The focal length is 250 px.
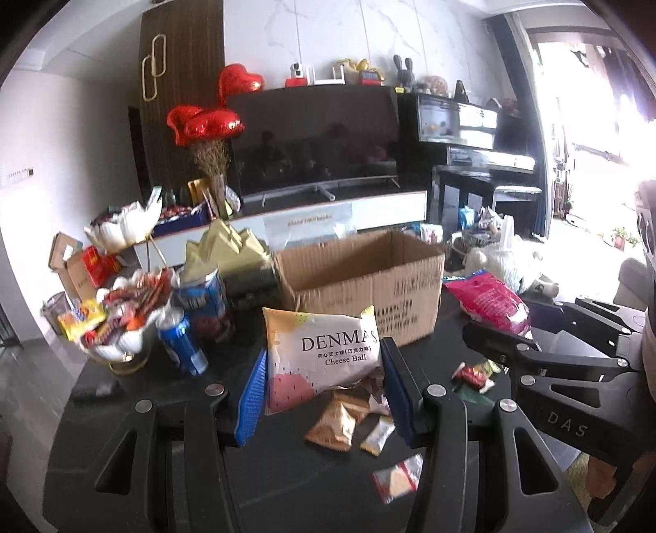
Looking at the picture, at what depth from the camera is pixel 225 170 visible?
1.43 m

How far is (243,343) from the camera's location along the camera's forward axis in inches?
17.29

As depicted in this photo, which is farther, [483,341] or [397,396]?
[483,341]

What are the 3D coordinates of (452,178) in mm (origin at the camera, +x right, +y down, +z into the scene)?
(1077, -845, 1818)

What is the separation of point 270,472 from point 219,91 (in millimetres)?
1810

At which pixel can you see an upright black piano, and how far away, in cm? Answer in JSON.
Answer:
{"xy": [472, 140], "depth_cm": 156.1}

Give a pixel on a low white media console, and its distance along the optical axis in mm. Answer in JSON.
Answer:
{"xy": [381, 207], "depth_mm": 1525}

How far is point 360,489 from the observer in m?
0.21

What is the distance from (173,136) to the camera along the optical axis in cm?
129.0

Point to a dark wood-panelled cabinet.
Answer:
(172,82)

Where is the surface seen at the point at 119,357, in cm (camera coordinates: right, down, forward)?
(-35.2, 13.5, 31.0)

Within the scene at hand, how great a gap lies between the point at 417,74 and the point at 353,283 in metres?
2.10

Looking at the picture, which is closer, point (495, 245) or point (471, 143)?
point (495, 245)

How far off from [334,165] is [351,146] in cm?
18.4

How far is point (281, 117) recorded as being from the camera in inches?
53.34

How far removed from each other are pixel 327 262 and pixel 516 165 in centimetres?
207.5

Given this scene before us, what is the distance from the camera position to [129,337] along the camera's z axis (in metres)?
0.31

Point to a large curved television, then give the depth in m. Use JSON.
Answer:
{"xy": [316, 140], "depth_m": 1.488}

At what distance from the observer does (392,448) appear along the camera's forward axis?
250mm

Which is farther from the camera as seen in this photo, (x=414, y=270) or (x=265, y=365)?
(x=414, y=270)

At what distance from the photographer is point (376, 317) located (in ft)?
1.12
